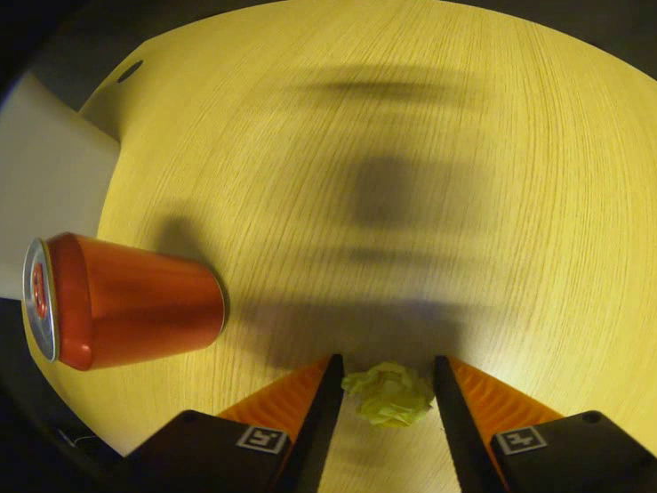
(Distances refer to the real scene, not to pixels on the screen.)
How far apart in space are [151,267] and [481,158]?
192 mm

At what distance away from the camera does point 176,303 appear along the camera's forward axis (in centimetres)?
13.3

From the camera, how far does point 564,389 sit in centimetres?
10.6

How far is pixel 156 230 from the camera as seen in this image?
20.9 centimetres

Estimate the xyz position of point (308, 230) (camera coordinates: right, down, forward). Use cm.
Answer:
(-1.2, -1.1, 16.8)

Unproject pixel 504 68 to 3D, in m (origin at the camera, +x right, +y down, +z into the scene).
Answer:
(0.119, -0.152, 0.140)

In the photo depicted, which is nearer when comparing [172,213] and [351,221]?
[351,221]

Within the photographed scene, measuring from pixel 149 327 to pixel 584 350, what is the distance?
0.778 feet

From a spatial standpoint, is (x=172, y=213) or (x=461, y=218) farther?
(x=172, y=213)

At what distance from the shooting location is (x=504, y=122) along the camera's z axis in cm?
13.5

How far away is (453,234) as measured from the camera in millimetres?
141

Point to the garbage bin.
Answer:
[36, 206]

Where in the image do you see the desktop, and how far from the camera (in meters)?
(490, 189), 0.137 meters

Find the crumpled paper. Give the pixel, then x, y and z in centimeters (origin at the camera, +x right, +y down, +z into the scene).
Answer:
[389,393], at (2.6, 8.0, 11.7)

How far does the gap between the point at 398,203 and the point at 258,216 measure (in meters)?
0.089

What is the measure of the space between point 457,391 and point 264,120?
0.226 meters

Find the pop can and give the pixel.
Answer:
[121,299]

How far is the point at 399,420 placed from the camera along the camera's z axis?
114 millimetres

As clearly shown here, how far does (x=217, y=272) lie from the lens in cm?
18.2

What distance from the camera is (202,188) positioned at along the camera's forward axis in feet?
0.650
